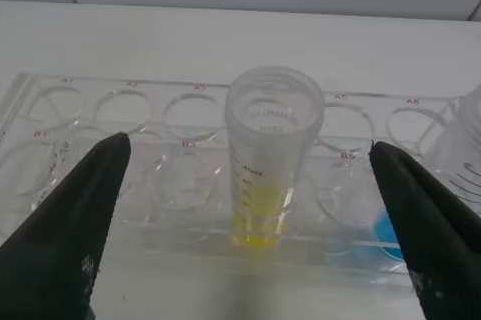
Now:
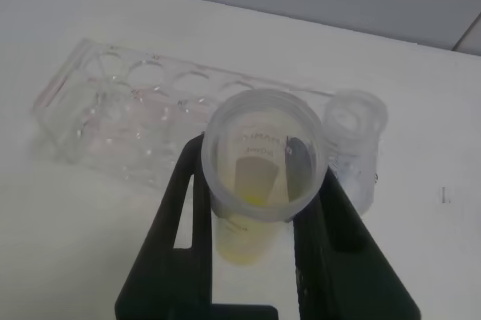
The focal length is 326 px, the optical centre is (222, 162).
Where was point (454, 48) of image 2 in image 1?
[470, 18]
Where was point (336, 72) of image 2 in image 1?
[354, 64]
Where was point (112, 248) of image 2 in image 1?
out of view
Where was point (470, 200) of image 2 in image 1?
out of view
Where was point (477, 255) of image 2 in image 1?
out of view
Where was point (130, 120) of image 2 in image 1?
hidden
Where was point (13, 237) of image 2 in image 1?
out of view
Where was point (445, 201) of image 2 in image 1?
out of view
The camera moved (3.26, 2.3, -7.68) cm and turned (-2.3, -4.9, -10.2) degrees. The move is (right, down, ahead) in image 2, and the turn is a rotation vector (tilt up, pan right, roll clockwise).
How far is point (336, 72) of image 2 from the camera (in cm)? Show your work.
In image 1: (354, 64)
Lens distortion: small
Without the rotation = (354, 64) rotated by (2.3, 4.9, 10.2) degrees = (407, 74)
Disparity in x = 407 − 336 = 71 px
Pixels from centre = 407 − 222 = 185 px
Depth = (focal length × move right − pixels from centre × move ahead) / disparity = (326 × 3.26 − 185 × (-7.68)) / 71 = (1062.76 − (-1420.8)) / 71 = 2483.56 / 71 = 35.0 cm
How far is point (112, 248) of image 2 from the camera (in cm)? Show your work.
In image 1: out of view, so can't triangulate
Depth by eye ≈ 25.3 cm
